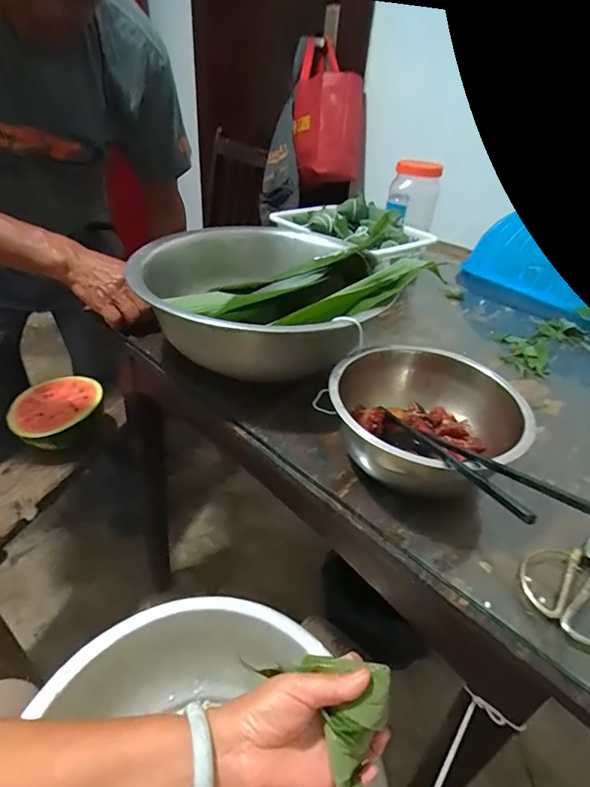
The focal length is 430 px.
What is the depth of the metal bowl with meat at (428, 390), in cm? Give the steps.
Opposite edges: (340, 421), (536, 422)
Physical span ≈ 19.8 cm
Apparent span = sqrt((536 - 340)^2 + (422 - 421)^2) = 196 px
Distance from the camera = focal length * physical span / apparent span = 430 * 19.8 / 196 = 43.4 cm
